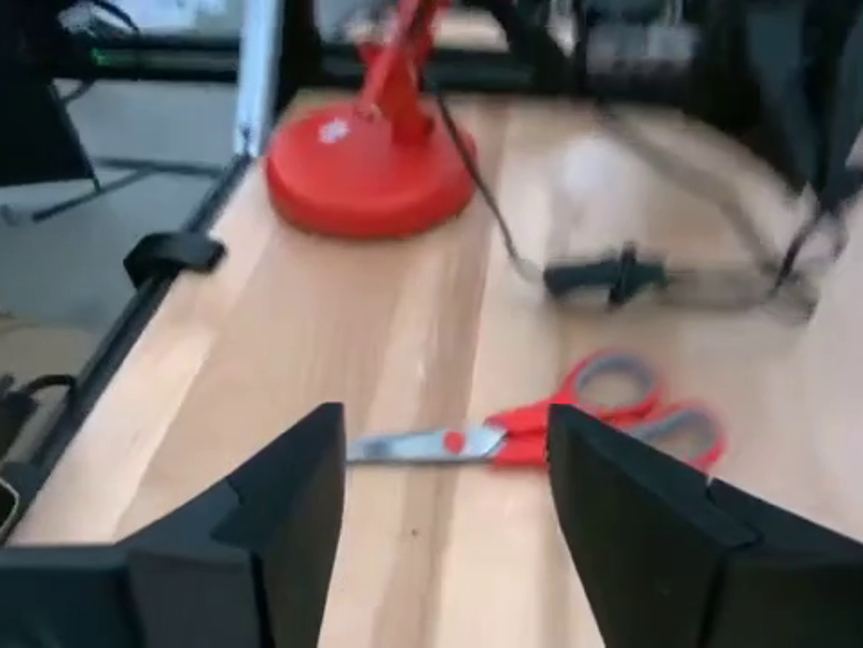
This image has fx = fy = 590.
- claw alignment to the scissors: 4.3 cm right and 8.4 cm down
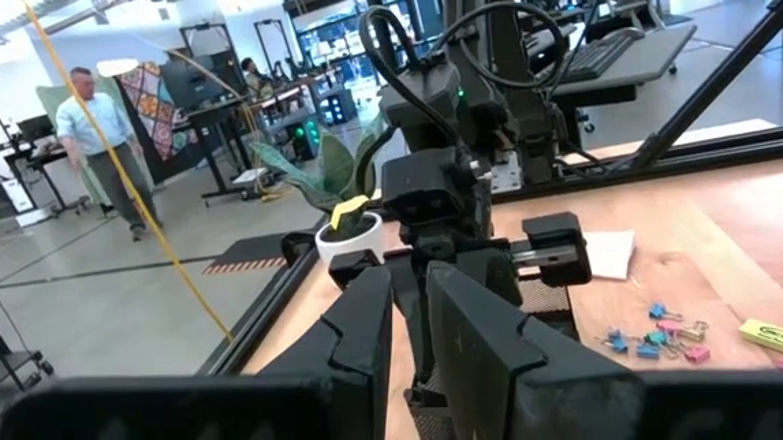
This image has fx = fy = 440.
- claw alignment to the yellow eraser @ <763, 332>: 30.3 cm right and 16.1 cm down
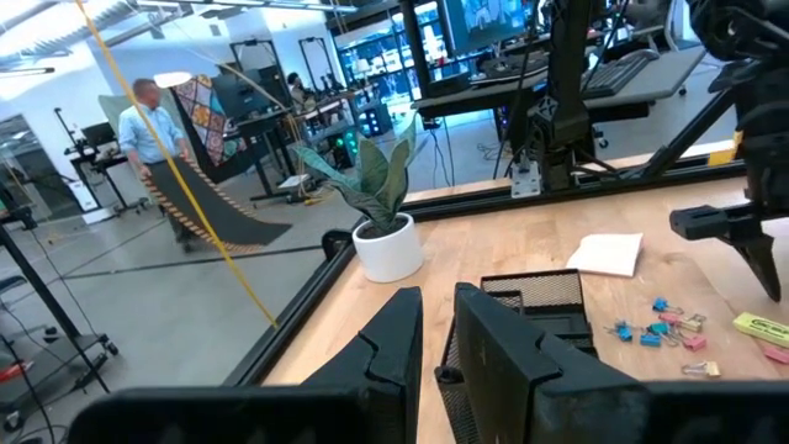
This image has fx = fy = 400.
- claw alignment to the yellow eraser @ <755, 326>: 30.1 cm right and 14.4 cm down
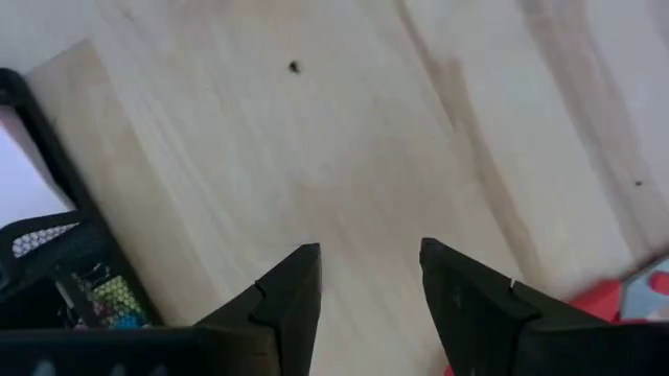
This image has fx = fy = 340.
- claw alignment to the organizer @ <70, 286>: 13.7 cm left and 4.2 cm down
